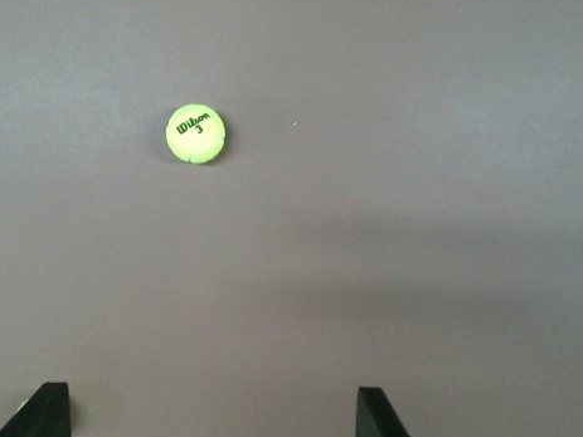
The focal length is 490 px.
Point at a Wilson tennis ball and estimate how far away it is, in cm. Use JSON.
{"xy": [197, 132], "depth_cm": 55.4}
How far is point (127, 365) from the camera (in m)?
0.658
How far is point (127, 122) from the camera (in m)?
0.611
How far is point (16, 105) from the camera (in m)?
0.606
